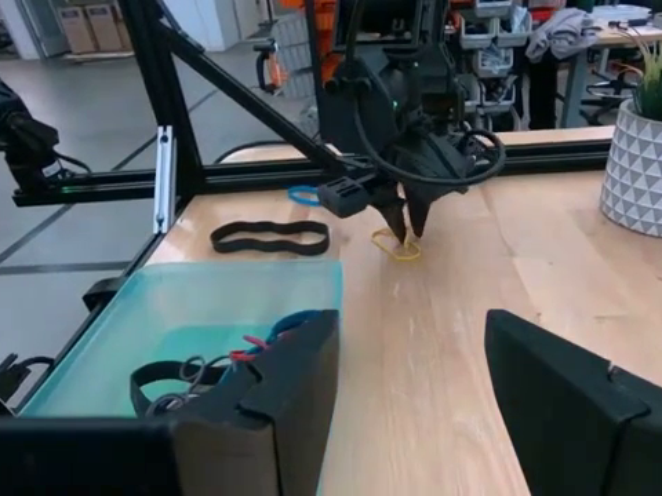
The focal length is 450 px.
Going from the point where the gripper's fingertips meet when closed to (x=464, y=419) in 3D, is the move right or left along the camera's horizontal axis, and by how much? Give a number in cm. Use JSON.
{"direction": "right", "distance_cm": 7.6}

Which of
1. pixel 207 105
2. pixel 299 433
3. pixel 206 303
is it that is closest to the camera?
pixel 299 433

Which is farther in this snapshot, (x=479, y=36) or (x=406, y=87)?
(x=479, y=36)

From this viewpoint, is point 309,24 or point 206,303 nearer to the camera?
point 206,303

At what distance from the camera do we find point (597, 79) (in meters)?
3.24

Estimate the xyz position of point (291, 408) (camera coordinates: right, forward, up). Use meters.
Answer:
(-0.006, 0.066, -0.023)

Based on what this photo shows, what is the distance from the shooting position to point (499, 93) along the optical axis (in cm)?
206.1

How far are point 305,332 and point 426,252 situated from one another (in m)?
0.42

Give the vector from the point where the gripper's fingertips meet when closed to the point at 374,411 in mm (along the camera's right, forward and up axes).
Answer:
(13, 220, -102)

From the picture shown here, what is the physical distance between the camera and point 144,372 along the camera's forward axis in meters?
0.35

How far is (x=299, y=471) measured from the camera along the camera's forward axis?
7.2 cm

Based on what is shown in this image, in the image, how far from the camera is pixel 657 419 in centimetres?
5.4

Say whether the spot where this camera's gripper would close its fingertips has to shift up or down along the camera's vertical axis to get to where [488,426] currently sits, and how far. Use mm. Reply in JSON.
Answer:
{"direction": "down", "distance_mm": 106}

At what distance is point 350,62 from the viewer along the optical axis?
13.47 inches

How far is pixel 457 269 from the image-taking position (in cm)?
46.1

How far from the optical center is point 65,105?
418.0 cm

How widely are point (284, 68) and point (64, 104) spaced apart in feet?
8.91

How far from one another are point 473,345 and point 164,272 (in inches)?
10.98

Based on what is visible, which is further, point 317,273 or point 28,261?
point 28,261

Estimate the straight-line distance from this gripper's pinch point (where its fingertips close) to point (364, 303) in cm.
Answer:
32.7

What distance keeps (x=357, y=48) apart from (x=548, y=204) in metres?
0.34

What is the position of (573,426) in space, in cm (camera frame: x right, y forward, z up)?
(3.8, 6.6, -2.8)

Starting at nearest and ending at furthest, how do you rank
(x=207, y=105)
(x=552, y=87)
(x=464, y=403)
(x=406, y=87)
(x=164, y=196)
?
1. (x=464, y=403)
2. (x=406, y=87)
3. (x=164, y=196)
4. (x=552, y=87)
5. (x=207, y=105)

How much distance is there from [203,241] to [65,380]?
264 millimetres

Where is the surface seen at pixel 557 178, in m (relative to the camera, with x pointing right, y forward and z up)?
(0.322, 0.610, 0.099)

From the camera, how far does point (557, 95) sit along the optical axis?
234.3 cm

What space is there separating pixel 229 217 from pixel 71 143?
3170 mm
